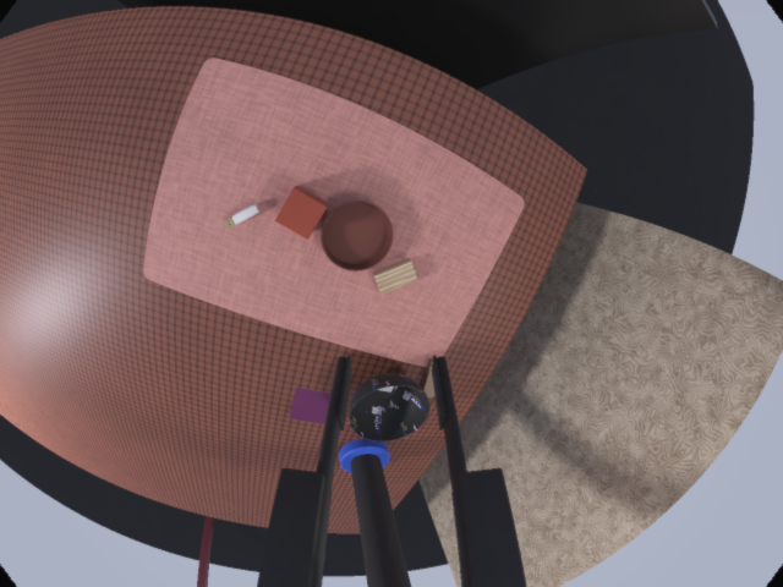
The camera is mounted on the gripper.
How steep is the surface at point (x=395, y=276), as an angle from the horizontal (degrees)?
0
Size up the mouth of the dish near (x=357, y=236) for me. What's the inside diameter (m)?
0.075
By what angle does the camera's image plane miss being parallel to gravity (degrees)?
63
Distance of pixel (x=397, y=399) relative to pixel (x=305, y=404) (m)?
0.138
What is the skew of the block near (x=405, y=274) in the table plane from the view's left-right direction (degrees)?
19
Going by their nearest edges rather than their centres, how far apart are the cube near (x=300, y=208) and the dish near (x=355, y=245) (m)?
0.006
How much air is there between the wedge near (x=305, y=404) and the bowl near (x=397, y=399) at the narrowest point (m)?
0.037
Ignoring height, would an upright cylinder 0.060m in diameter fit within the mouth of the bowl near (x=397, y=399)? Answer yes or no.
yes
